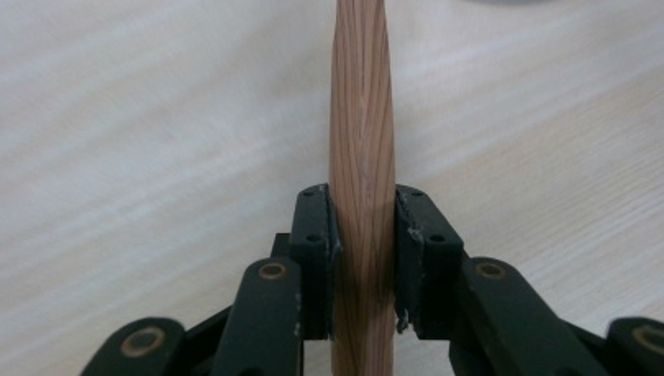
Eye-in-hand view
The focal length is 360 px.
Of pixel (291, 130) and pixel (648, 18), which is a longer way from the camera?

Pixel (648, 18).

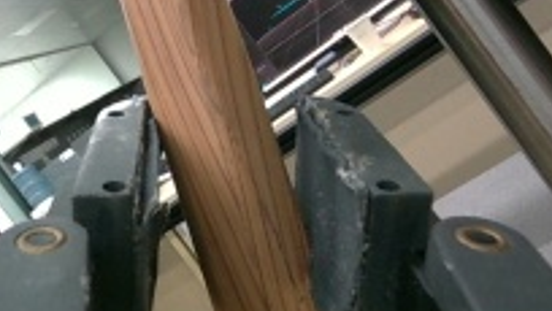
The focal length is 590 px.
Of pixel (266, 4) and pixel (55, 60), which is a longer way from the camera?

Pixel (55, 60).

